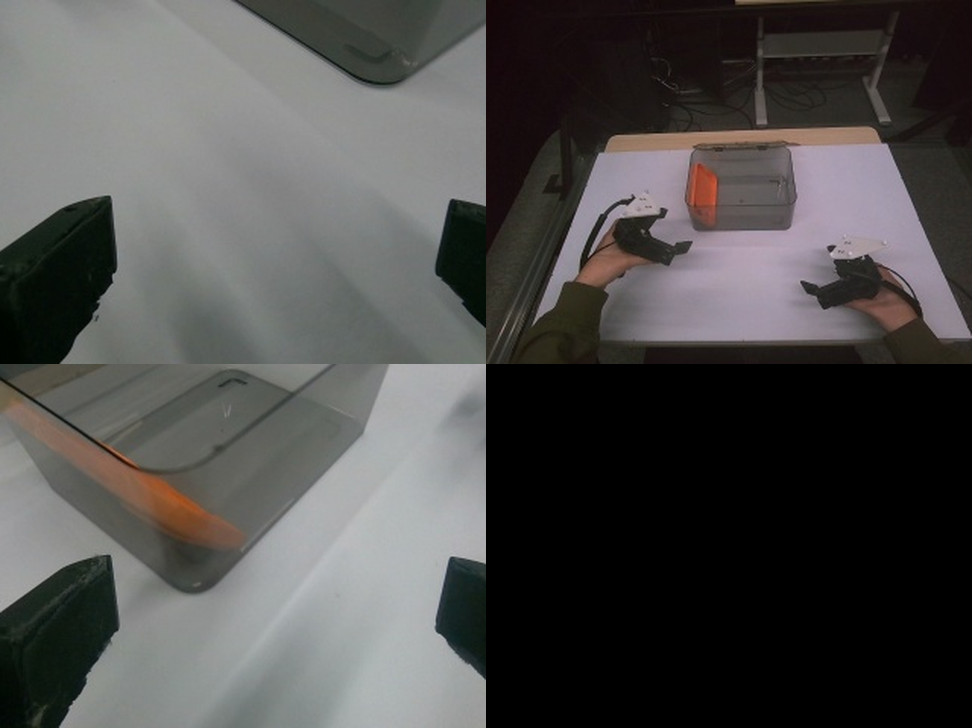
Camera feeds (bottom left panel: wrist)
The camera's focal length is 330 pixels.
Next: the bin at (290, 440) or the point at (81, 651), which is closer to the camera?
The point at (81, 651)
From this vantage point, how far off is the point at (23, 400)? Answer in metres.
0.150 m
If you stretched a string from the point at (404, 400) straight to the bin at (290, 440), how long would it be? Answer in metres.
0.217 m
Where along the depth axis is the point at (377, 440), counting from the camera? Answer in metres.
0.285 m
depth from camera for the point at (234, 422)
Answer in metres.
0.295 m
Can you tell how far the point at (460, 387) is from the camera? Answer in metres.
0.334 m
